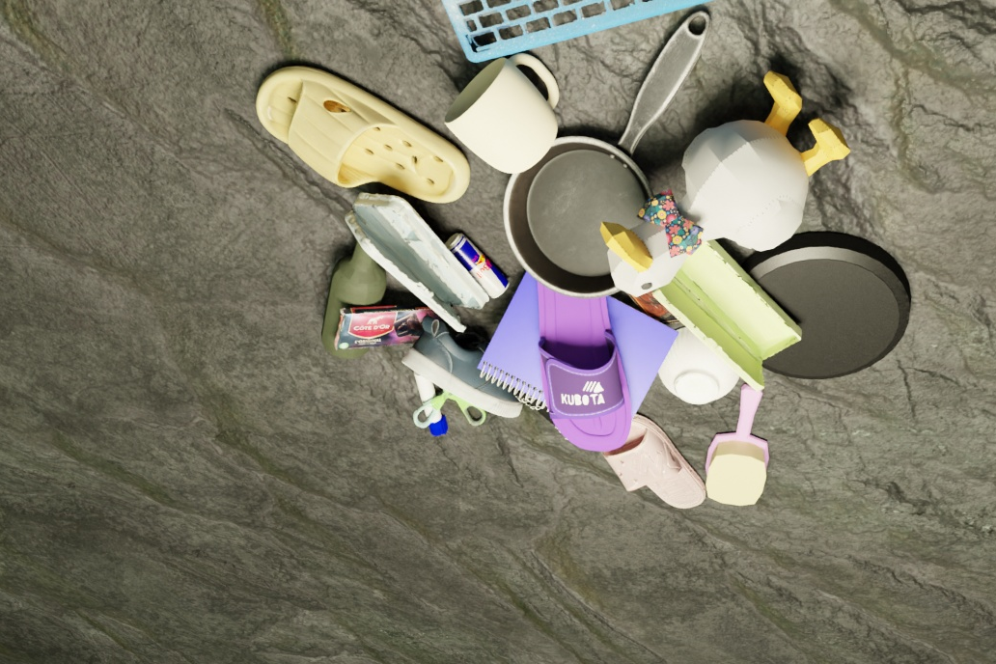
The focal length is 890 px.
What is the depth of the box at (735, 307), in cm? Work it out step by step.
Opposite edges: (661, 286), (764, 385)
Actual size across the view: about 17.0 cm
Apparent size = sqrt((764 - 661)^2 + (385 - 286)^2) = 143 px
Depth = focal length * actual size / apparent size = 890 * 17.0 / 143 = 105.8 cm
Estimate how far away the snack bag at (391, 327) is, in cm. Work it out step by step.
Opposite edges: (339, 320), (434, 315)
Actual size across the view: about 12.9 cm
Apparent size = sqrt((434 - 339)^2 + (320 - 315)^2) = 95 px
Depth = focal length * actual size / apparent size = 890 * 12.9 / 95 = 120.9 cm
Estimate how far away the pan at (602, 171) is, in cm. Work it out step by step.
Opposite edges: (696, 10), (589, 298)
Actual size across the view: about 34.0 cm
Apparent size = sqrt((696 - 589)^2 + (298 - 10)^2) = 307 px
Depth = focal length * actual size / apparent size = 890 * 34.0 / 307 = 98.6 cm
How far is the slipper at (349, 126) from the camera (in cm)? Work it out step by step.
Opposite edges: (259, 87), (460, 197)
Actual size across the view: about 26.4 cm
Apparent size = sqrt((460 - 259)^2 + (197 - 87)^2) = 229 px
Depth = focal length * actual size / apparent size = 890 * 26.4 / 229 = 102.6 cm
